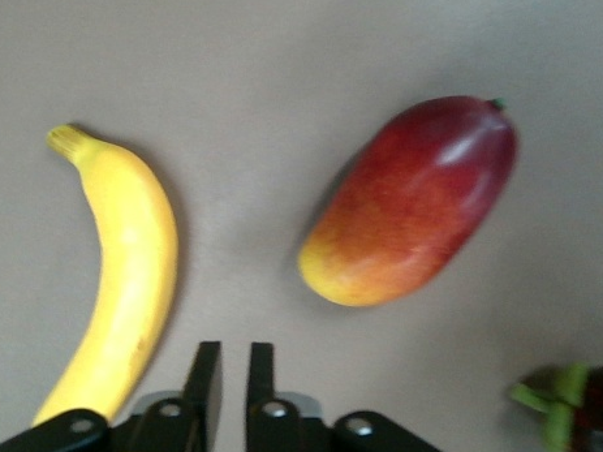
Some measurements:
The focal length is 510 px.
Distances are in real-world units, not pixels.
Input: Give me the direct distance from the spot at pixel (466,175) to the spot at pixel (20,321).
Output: 265 mm.
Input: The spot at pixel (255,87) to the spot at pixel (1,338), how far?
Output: 215 mm.
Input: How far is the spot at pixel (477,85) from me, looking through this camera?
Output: 272 mm.
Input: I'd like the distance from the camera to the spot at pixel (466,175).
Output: 224 mm.
